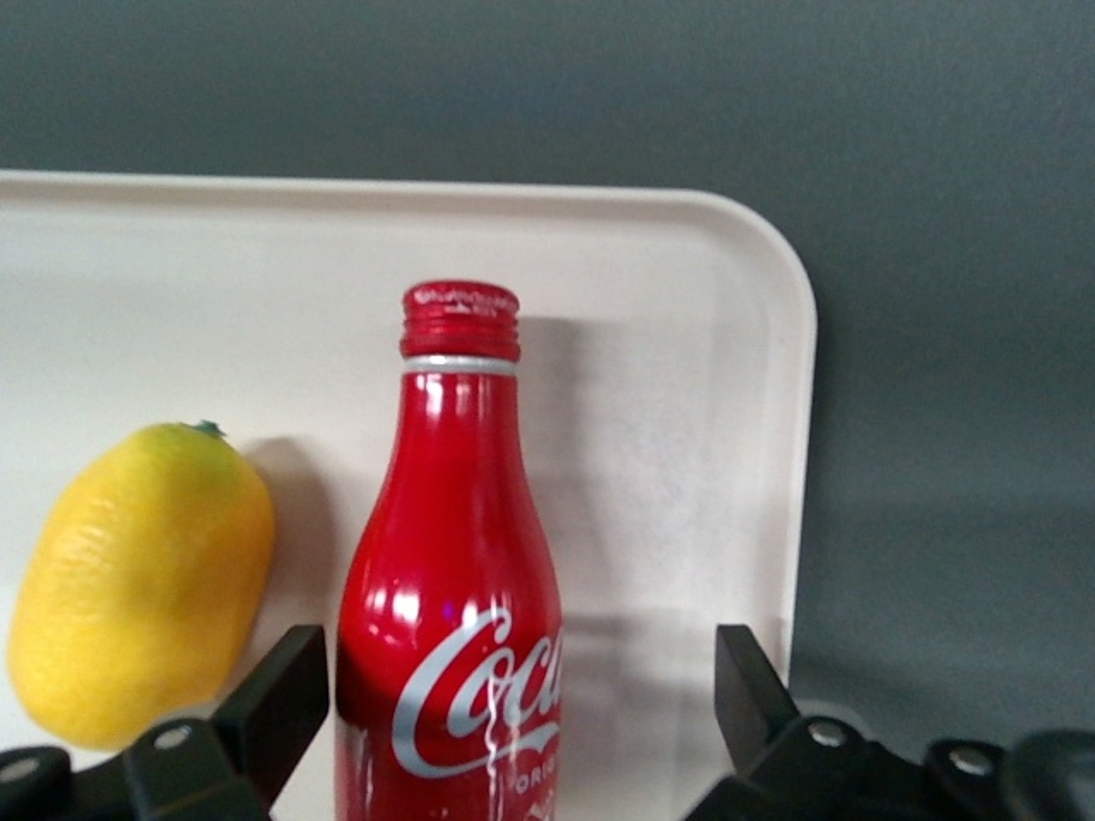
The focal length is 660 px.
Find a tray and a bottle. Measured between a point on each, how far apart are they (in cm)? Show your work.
Tray: at (717, 394), depth ≈ 18.4 cm
Bottle: at (452, 597), depth ≈ 13.3 cm
Difference in the image plane ≈ 7.9 cm
Depth difference = 18.4 − 13.3 = 5.1 cm
Total distance = √(difference in the image plane² + depth difference²) = √(7.9² + 5.1²) = 9.4 cm
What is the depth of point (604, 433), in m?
0.187
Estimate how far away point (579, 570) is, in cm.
18.6
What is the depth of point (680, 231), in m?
0.188
